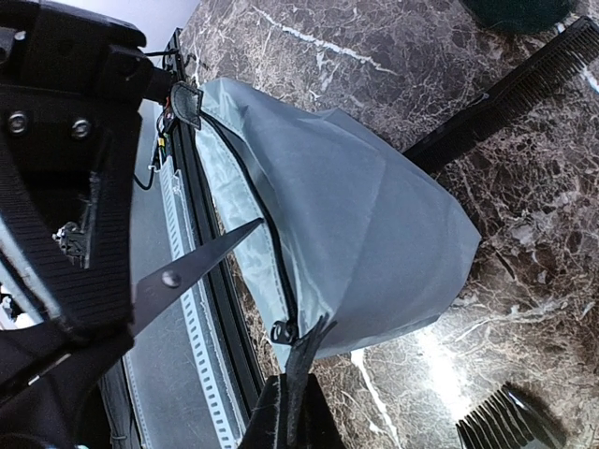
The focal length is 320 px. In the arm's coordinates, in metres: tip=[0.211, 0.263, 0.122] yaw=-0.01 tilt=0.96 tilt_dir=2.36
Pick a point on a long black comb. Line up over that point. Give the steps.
Long black comb: at (433, 150)
Going straight down, the gripper lands at: (429, 334)
Gap right in the image ≈ 0.011 m
Gap up in the image ≈ 0.110 m
Image right, in the arm's axes = (cos(yaw), sin(yaw)) = (cos(-0.01), sin(-0.01)) = (1.000, -0.010)
Image up, in the arm's axes = (-sin(yaw), cos(yaw)) = (0.010, 1.000)
Move = gap right × image right + gap up × image up = 0.011 × (1.000, -0.010) + 0.110 × (0.010, 1.000) = (0.012, 0.110) m
Goal = tip + move = (0.211, 0.263) + (0.012, 0.110) = (0.223, 0.373) m
Distance to move = √(0.012² + 0.110²) = 0.111 m
Lined up before moving (within 0.02 m)? 0.111 ≥ 0.02, so no
